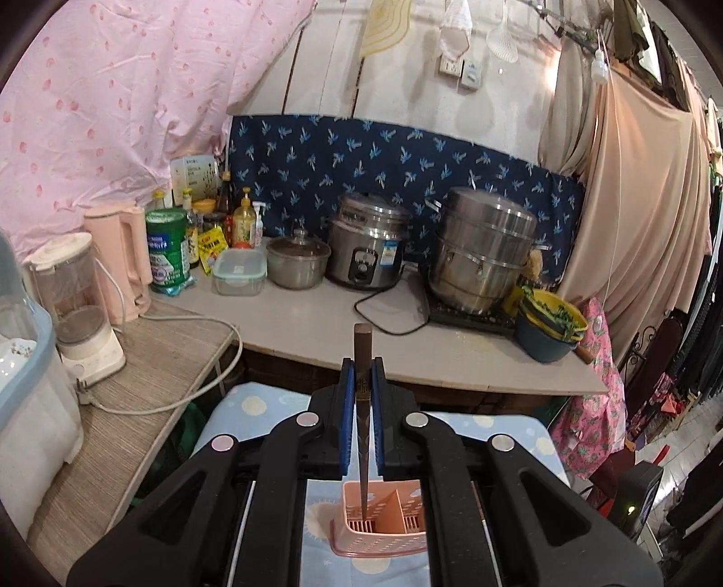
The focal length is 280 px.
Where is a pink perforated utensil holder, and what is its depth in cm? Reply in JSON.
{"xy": [392, 528], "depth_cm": 23.4}
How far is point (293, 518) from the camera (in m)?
0.04
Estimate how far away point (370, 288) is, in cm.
83.0
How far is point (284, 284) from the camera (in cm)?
77.0
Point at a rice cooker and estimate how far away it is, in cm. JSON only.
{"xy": [370, 229], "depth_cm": 75.0}
